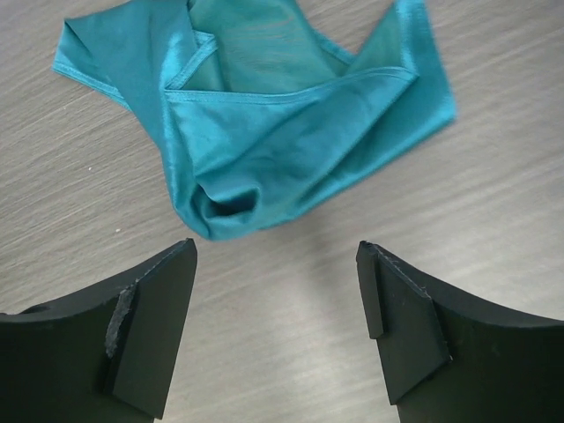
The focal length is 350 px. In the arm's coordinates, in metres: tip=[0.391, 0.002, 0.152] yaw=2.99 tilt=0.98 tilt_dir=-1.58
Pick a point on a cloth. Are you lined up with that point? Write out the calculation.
Cloth: at (265, 119)
Going straight down, the gripper lands at: (313, 248)
Error right in the picture ≈ -0.033 m
Error up in the picture ≈ 0.100 m
Picture right, in the arm's axes = (cos(yaw), sin(yaw)) = (cos(2.99), sin(2.99)) = (-0.989, 0.151)
Picture up, in the arm's axes = (-sin(yaw), cos(yaw)) = (-0.151, -0.989)
Move = error right * picture right + error up * picture up = -0.033 * (-0.989, 0.151) + 0.100 * (-0.151, -0.989) = (0.018, -0.104) m
Target = tip + move = (0.391, 0.002) + (0.018, -0.104) = (0.409, -0.102) m
Length of the move = sqrt(0.018^2 + (-0.104)^2) = 0.106 m
Lined up (within 0.02 m)? 0.106 >= 0.02, so no
